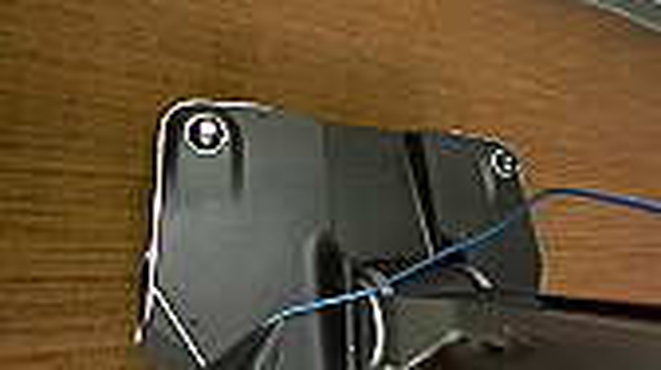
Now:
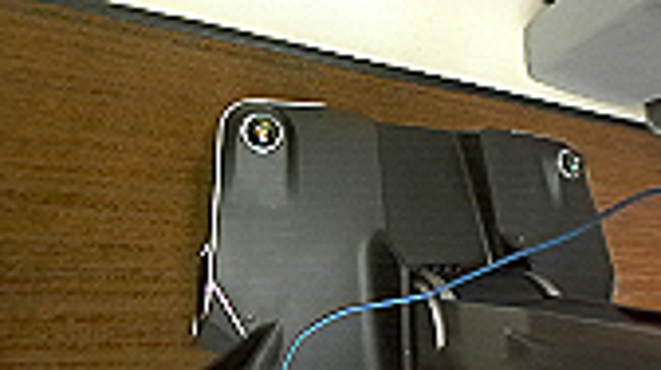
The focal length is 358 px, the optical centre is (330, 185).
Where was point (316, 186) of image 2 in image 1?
[262, 188]
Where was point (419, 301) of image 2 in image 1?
[361, 297]
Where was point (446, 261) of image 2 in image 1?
[390, 257]
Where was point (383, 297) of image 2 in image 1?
[327, 295]
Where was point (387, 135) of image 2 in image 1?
[333, 136]
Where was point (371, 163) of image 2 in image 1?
[317, 164]
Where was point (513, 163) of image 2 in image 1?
[452, 163]
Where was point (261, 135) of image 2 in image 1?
[205, 138]
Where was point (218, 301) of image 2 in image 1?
[159, 305]
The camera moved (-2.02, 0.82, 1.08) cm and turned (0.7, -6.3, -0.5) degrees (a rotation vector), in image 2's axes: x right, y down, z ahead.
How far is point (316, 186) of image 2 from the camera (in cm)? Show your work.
Match in image 1: (262, 188)
Lens distortion: small
With the camera's turn undone = (262, 188) rotated by (-0.7, 6.3, 0.5) degrees = (302, 192)
Disparity in x = 302 - 316 = -14 px
Pixels from centre = 302 - 330 = -28 px
Depth = (focal length * move right - pixels from centre * move ahead) / disparity = (358 * (-2.02) - (-28) * 1.08) / (-14) = (-723.16 - (-30.24)) / (-14) = -692.92 / (-14) = 49.5 cm
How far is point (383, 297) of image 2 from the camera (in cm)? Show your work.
Match in image 1: (327, 295)
Lens distortion: small
With the camera's turn undone = (327, 295) rotated by (-0.7, 6.3, 0.5) degrees = (366, 301)
Disparity in x = 366 - 383 = -17 px
Pixels from centre = 366 - 330 = 36 px
Depth = (focal length * move right - pixels from centre * move ahead) / disparity = (358 * (-2.02) - 36 * 1.08) / (-17) = (-723.16 - 38.88) / (-17) = -762.04 / (-17) = 44.8 cm
